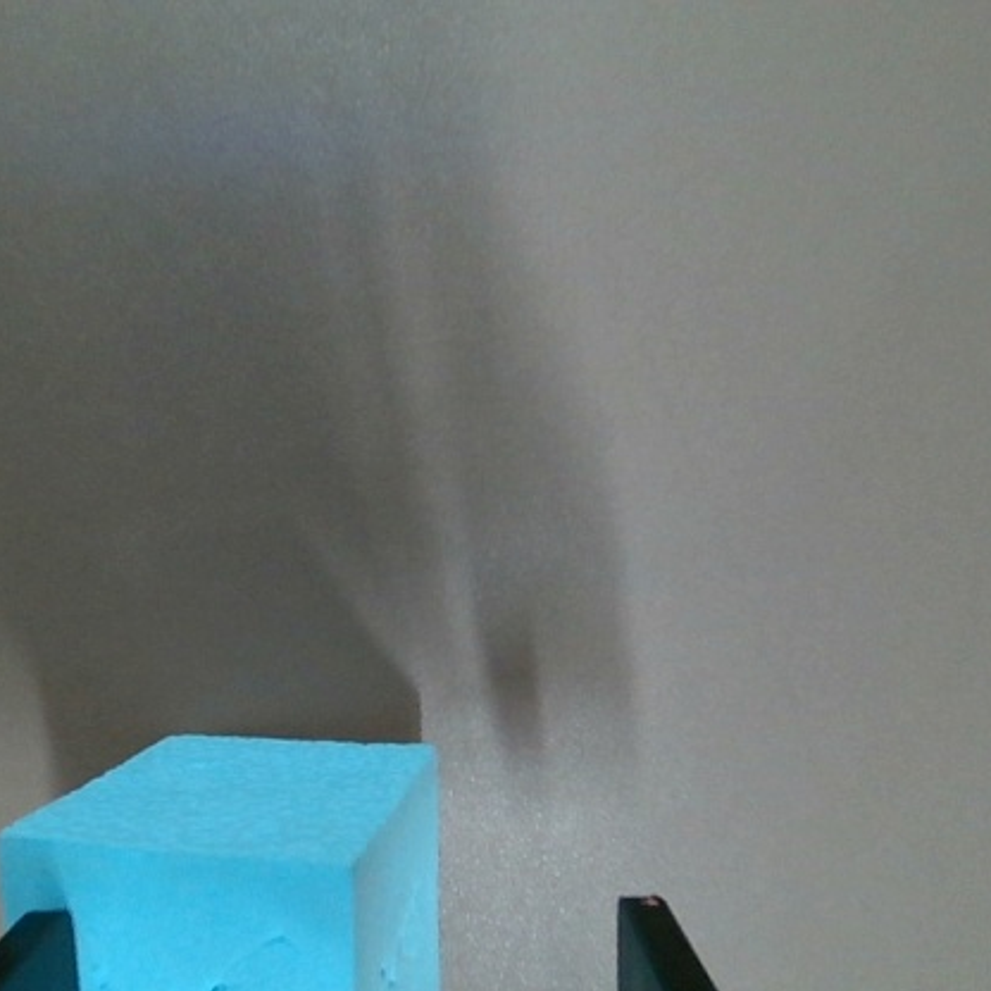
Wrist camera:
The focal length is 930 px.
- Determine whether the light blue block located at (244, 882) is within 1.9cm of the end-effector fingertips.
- no
